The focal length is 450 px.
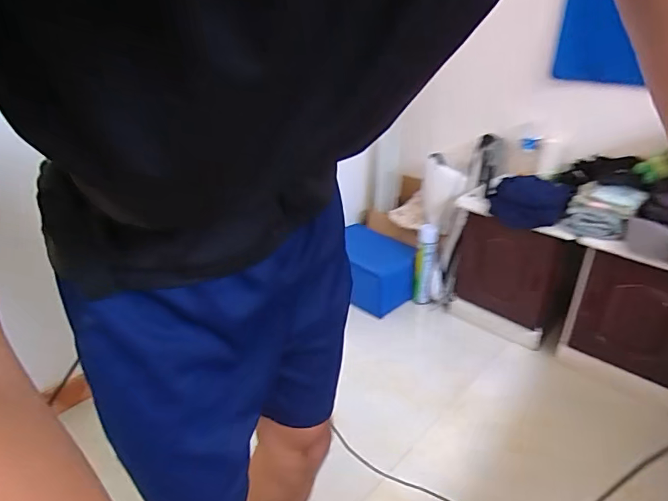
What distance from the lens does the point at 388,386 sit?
1.536 meters

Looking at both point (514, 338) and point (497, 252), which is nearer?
point (497, 252)

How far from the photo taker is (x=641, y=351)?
1.385m

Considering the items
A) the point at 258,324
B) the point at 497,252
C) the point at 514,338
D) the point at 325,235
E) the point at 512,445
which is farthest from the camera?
the point at 514,338

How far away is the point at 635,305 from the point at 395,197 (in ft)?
3.532

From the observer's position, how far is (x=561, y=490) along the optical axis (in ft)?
3.966

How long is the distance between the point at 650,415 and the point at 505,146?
1025 millimetres

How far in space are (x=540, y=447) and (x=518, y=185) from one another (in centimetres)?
83.8

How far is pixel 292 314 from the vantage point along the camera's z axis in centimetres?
56.2

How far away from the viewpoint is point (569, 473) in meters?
1.263

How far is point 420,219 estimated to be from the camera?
1.881 metres

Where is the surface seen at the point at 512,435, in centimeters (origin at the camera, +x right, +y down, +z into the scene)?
(55.3, 57.4, 140.6)

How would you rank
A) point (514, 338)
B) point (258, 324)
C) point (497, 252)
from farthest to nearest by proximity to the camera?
point (514, 338), point (497, 252), point (258, 324)

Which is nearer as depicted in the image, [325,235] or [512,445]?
[325,235]

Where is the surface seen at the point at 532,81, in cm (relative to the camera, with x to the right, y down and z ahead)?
(74.2, -63.3, 169.6)

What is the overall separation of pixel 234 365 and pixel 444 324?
1.435 meters

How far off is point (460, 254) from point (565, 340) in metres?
0.462

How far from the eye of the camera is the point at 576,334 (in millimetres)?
1501

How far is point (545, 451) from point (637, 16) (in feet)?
4.531

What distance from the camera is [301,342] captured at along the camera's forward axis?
0.592 meters

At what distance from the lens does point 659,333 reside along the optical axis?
133.0 centimetres

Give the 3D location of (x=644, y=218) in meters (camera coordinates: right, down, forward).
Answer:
(0.858, -0.089, 1.252)

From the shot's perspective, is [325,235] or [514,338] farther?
[514,338]
